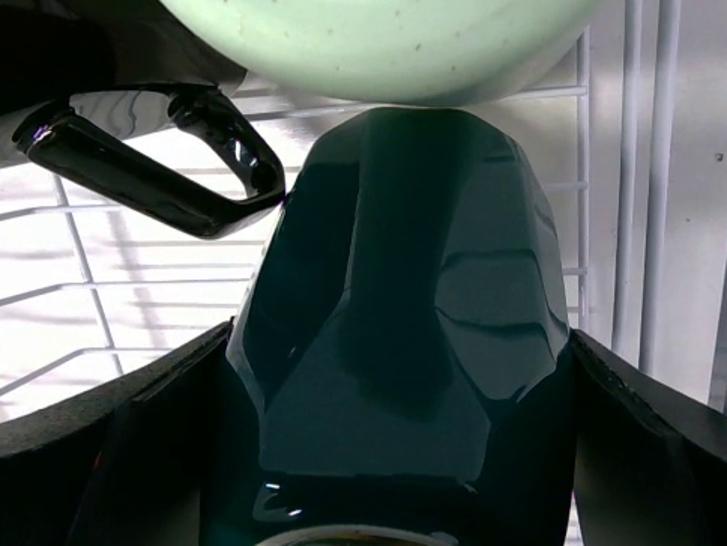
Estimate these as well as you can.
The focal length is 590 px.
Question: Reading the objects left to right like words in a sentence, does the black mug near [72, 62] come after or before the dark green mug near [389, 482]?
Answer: before

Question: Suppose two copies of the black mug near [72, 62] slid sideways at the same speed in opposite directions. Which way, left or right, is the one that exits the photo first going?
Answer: left

